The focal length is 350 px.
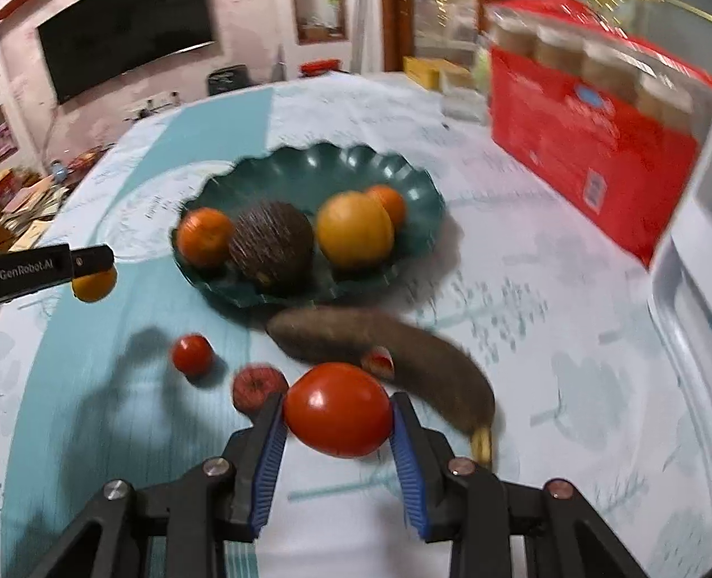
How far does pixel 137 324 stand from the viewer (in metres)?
0.236

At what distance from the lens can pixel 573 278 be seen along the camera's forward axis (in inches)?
10.11

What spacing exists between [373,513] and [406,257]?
16.7 cm

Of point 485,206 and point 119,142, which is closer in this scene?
point 485,206

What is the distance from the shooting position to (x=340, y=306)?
0.793 feet

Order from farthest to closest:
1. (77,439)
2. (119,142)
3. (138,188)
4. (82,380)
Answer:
(119,142)
(138,188)
(82,380)
(77,439)

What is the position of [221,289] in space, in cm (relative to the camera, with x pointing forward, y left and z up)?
(22.9, 9.4, 0.1)

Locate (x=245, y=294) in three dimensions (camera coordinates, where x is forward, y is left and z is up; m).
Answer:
(0.227, 0.075, -0.003)

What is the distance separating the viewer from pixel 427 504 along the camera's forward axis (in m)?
0.065

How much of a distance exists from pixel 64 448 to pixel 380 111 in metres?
0.605

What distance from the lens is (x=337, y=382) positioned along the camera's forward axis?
4.04 inches

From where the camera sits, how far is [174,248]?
0.848ft

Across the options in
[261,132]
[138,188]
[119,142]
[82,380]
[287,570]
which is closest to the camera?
[287,570]

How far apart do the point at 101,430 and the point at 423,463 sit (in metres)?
0.220

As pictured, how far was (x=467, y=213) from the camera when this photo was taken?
316 millimetres

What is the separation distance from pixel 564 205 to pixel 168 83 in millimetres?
2120

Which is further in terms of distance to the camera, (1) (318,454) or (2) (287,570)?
(1) (318,454)

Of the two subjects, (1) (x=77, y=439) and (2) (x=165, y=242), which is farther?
(2) (x=165, y=242)

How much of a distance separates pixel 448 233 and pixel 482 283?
63 millimetres

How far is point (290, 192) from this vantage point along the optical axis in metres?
0.339

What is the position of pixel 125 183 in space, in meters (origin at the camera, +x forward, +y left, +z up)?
(0.419, 0.346, 0.168)

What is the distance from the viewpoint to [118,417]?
181mm

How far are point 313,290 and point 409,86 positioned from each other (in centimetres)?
62.9
